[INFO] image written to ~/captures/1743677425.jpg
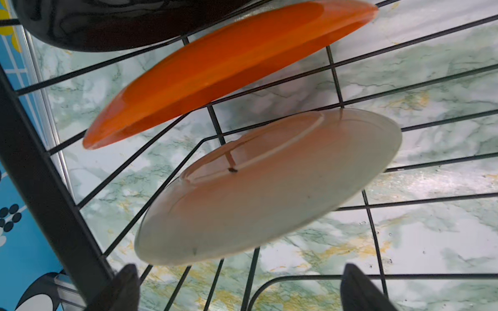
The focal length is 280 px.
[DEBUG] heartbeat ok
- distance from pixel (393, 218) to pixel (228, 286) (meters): 0.20
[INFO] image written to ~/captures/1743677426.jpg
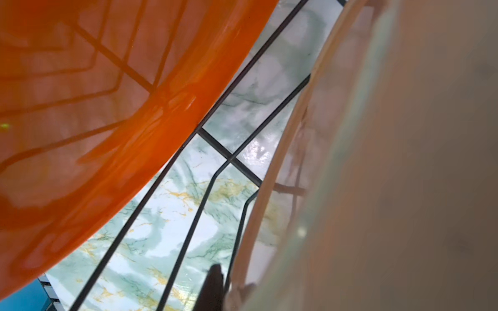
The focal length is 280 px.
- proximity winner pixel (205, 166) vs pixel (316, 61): pixel (316, 61)
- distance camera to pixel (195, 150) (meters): 0.20
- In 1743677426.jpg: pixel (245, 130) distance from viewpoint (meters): 0.19
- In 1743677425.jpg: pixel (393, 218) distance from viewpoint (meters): 0.25
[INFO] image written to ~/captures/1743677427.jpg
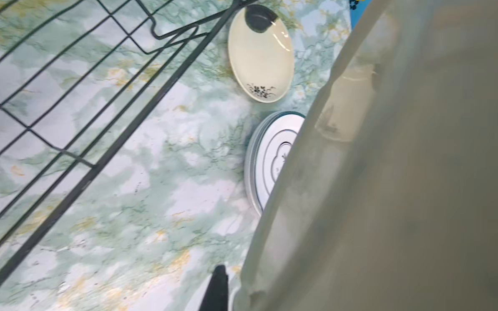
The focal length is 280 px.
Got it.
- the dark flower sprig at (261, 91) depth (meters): 0.46
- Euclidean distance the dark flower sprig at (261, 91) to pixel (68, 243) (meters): 0.33
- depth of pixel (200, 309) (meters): 0.07
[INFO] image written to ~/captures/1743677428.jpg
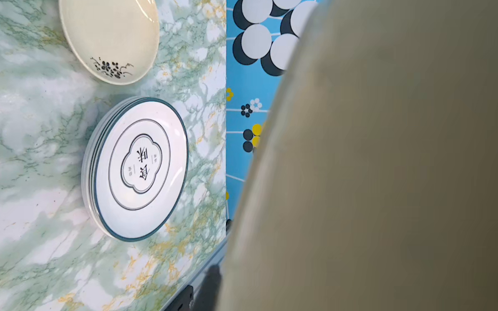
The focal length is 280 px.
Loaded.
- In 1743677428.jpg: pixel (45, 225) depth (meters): 0.30
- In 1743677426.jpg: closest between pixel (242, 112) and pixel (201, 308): pixel (201, 308)
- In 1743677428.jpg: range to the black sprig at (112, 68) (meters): 0.34
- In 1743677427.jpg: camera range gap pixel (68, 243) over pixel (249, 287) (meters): 0.21
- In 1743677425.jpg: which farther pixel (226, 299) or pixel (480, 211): pixel (226, 299)
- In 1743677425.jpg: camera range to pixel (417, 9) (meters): 0.18
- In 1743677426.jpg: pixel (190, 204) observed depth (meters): 0.23
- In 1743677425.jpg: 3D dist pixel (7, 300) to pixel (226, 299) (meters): 0.30
